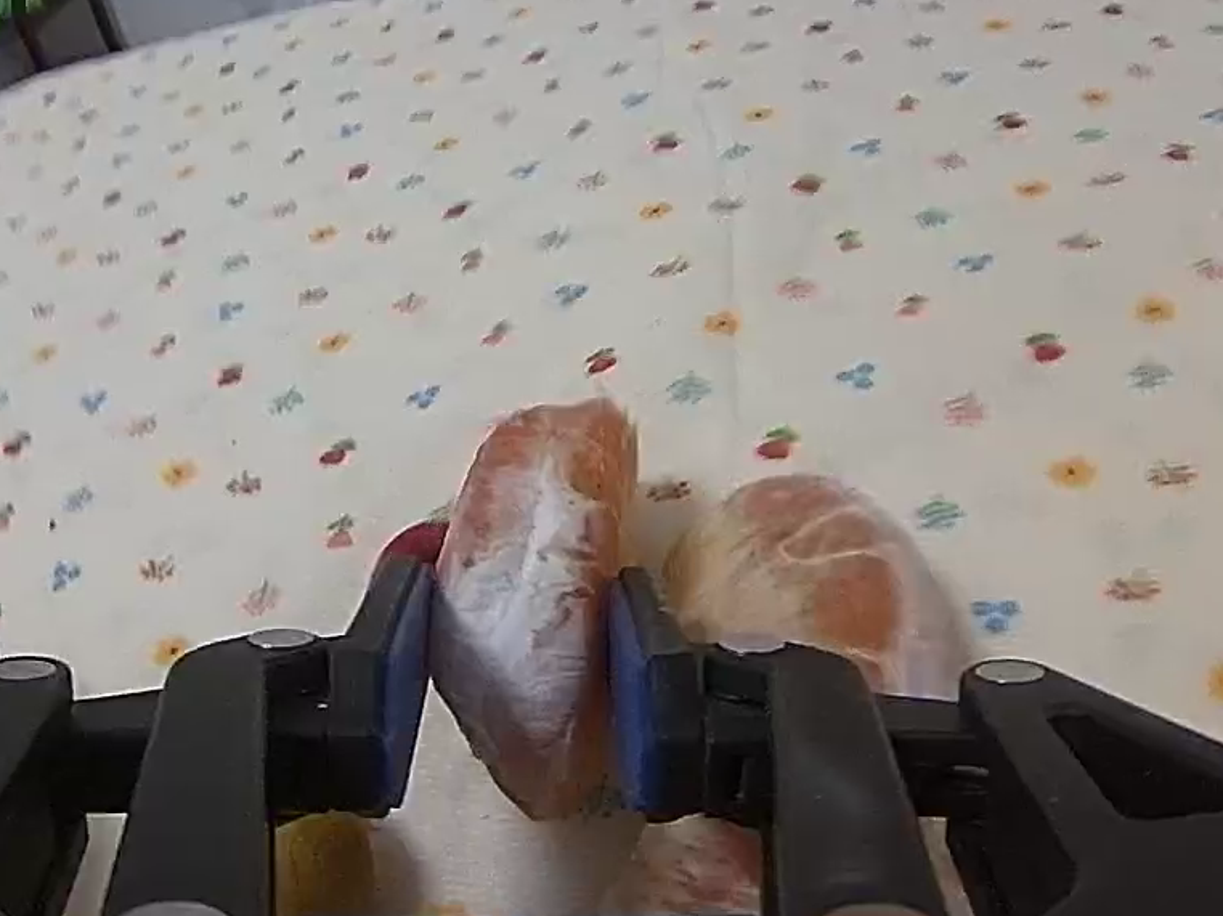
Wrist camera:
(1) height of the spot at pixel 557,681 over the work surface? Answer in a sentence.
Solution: Its height is 0.049m.
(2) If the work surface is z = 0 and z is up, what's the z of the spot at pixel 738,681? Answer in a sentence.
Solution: Its height is 0.066m.
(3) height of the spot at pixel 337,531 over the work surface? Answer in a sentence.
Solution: Its height is 0.000m.
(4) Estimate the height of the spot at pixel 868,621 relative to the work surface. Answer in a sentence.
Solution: Its height is 0.020m.
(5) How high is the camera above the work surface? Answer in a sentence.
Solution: It's 0.152m up.
